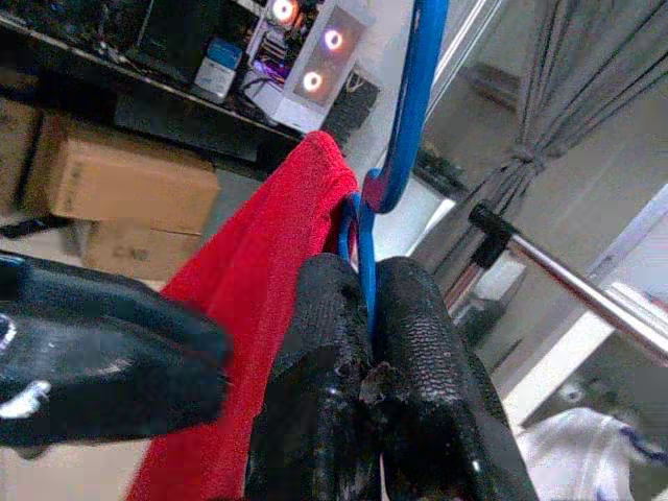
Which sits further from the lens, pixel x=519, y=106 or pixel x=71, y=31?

Pixel x=519, y=106.

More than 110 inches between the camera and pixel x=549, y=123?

No.

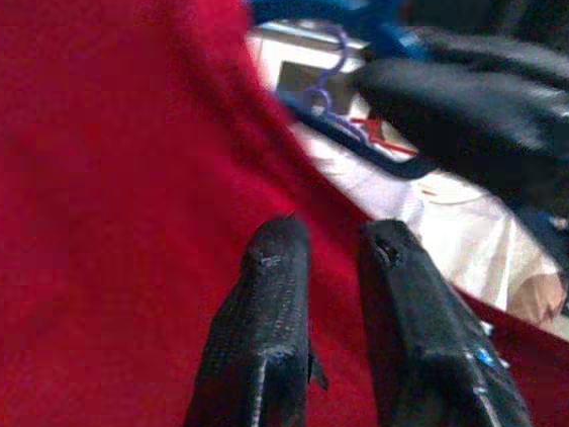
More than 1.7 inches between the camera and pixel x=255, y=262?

Yes.

